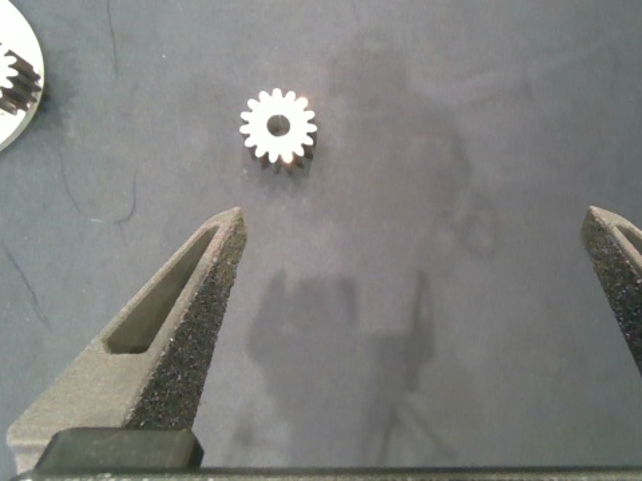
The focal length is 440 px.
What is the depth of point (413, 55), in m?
0.338
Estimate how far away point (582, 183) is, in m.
0.351
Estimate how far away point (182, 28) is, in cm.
31.4
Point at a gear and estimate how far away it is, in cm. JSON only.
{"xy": [280, 131], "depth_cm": 30.6}
